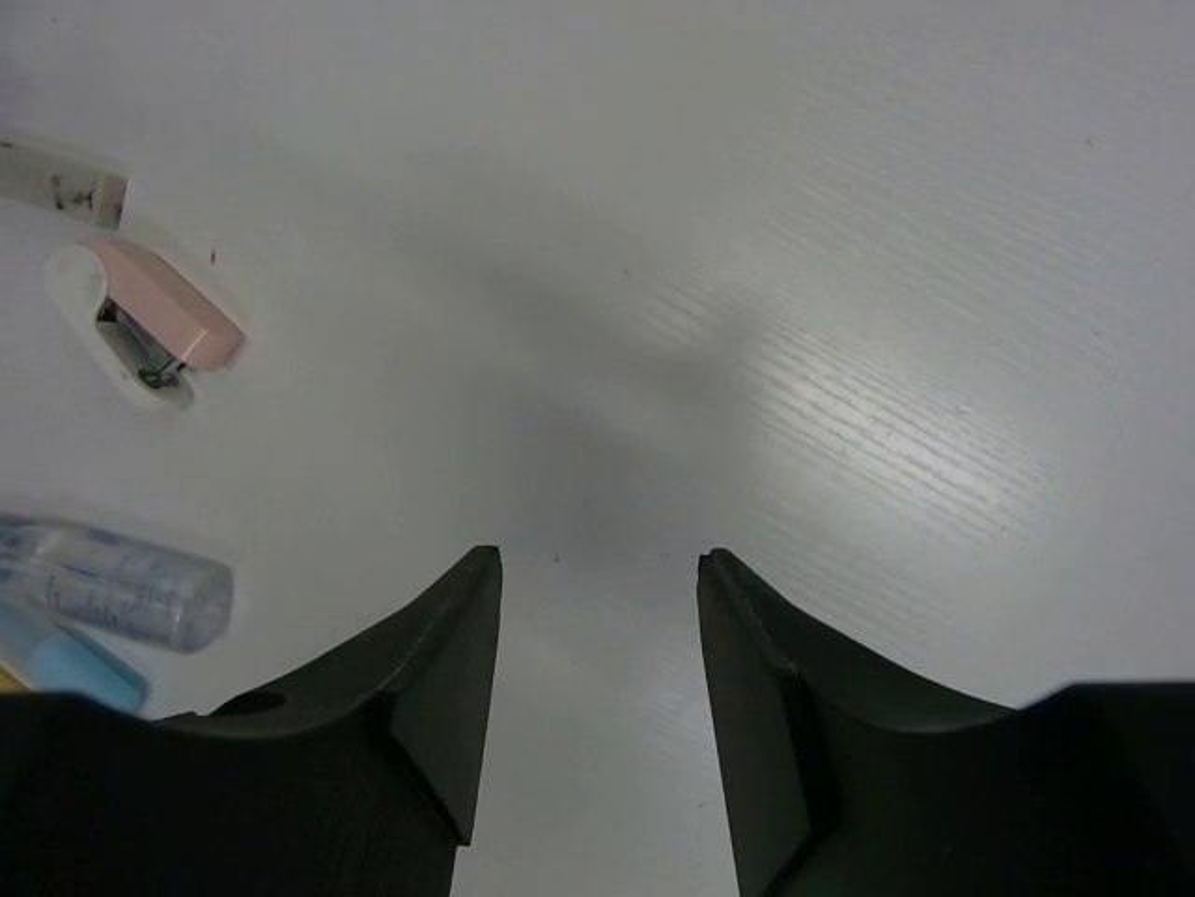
Jaw opening for the pink stapler located at (146, 326) (centimetres)? Tell me briefly.
The pink stapler located at (146, 326) measures 5.8 cm across.
So how far away from us is the pink stapler located at (146, 326) in this picture (centimetres)? Tell me briefly.
From the viewpoint of this photo, the pink stapler located at (146, 326) is 26.1 cm away.
